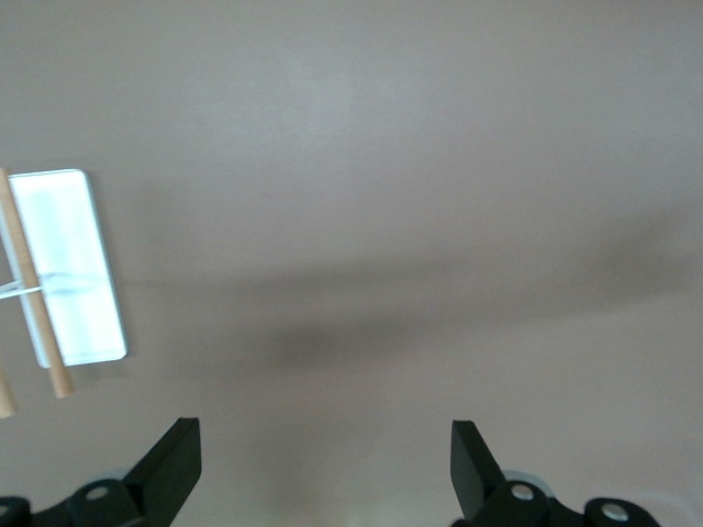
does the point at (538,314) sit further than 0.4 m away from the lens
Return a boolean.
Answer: true
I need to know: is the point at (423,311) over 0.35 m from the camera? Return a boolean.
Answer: true
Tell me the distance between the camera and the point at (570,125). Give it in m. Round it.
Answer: 0.52 m
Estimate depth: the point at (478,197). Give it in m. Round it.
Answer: 0.53 m
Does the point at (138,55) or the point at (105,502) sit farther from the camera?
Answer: the point at (138,55)
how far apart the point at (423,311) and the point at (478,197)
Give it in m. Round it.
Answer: 0.16 m
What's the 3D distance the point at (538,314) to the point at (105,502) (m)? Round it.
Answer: 0.57 m
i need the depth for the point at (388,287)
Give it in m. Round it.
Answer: 0.55 m
